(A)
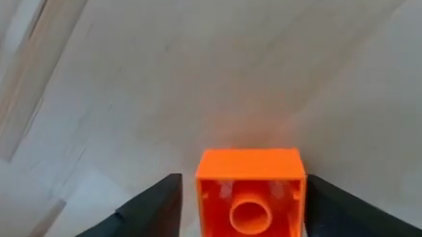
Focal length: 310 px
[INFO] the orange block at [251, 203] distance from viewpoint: 9.5 centimeters
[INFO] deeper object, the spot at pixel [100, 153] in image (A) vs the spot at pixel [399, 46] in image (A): the spot at pixel [100, 153] in image (A)
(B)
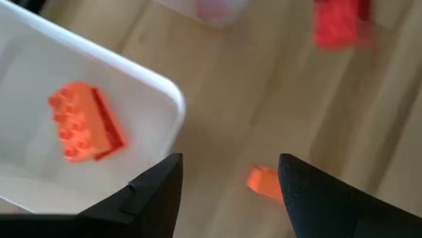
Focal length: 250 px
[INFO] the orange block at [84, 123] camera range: 20.7 centimeters
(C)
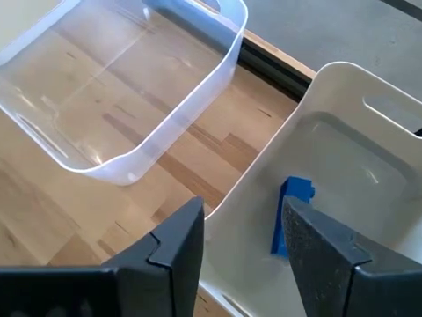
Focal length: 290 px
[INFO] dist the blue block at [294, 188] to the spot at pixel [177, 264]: 18.6 centimeters
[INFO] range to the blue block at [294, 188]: 23.4 centimeters
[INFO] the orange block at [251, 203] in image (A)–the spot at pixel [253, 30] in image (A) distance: 5.5 centimeters
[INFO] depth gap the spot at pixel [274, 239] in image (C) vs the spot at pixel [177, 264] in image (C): 18.6 centimeters
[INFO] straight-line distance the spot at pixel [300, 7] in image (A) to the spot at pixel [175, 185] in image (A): 6.7 centimeters
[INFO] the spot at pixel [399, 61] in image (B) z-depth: 27.8 centimeters
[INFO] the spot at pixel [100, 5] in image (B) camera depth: 26.4 centimeters
